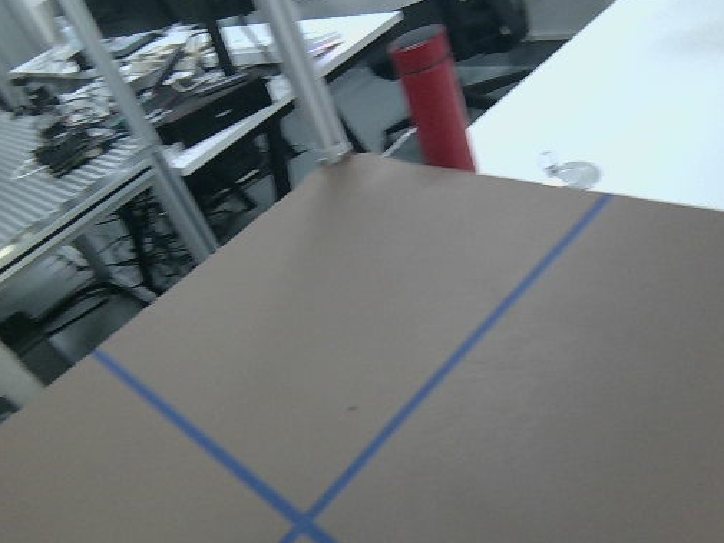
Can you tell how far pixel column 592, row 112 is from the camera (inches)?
35.2
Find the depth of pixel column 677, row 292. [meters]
0.507
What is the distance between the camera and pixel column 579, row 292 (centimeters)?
54.4
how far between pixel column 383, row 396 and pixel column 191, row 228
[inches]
39.7
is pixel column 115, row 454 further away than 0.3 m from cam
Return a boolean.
True
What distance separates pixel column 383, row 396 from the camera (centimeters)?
53.4
